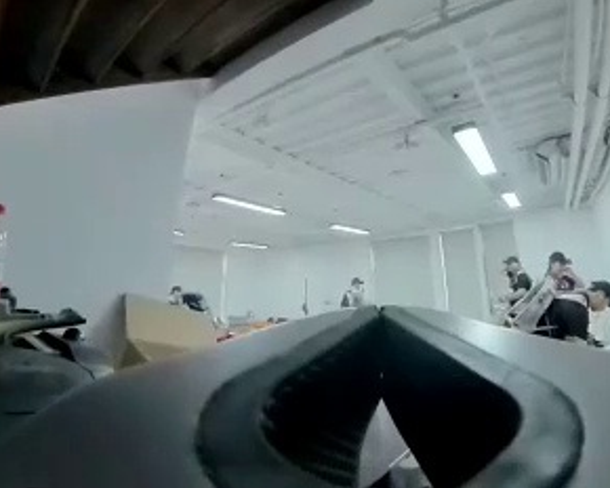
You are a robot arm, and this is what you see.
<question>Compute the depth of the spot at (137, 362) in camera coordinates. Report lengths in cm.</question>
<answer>135.7cm</answer>
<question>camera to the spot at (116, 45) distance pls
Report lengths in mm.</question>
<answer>1095mm</answer>
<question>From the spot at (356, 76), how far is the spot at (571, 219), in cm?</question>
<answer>455.4cm</answer>
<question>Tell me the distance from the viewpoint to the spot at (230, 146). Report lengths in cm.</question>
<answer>286.7cm</answer>
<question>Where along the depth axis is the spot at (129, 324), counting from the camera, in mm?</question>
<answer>1537mm</answer>
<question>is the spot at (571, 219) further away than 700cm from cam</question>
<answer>no</answer>
